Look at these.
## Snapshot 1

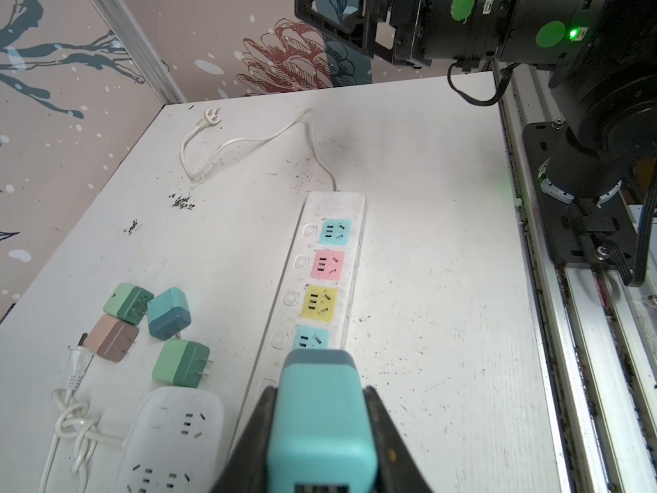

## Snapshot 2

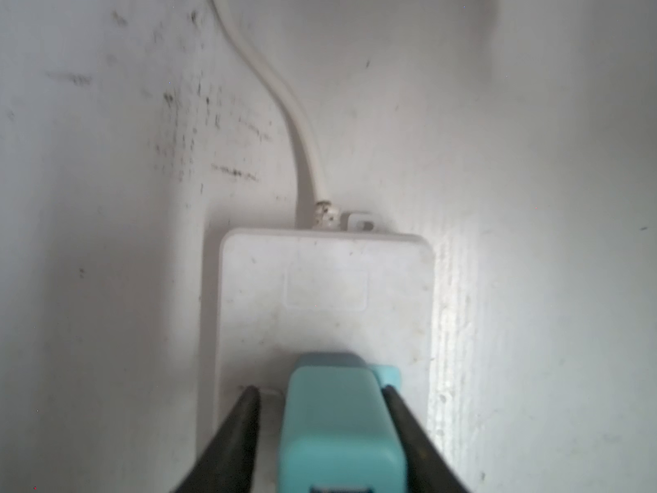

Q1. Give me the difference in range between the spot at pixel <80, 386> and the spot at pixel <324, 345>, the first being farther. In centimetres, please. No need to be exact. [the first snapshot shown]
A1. Roughly 6 centimeters.

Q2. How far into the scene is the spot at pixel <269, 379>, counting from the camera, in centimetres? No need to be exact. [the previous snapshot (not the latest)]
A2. Roughly 26 centimeters.

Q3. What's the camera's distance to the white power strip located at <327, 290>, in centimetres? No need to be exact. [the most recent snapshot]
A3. Roughly 10 centimeters.

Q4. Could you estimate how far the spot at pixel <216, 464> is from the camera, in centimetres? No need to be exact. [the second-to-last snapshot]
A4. Roughly 24 centimeters.

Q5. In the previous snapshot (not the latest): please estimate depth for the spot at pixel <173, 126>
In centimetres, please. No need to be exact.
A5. Roughly 60 centimeters.

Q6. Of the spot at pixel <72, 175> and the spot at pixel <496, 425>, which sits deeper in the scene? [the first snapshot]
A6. The spot at pixel <72, 175>.

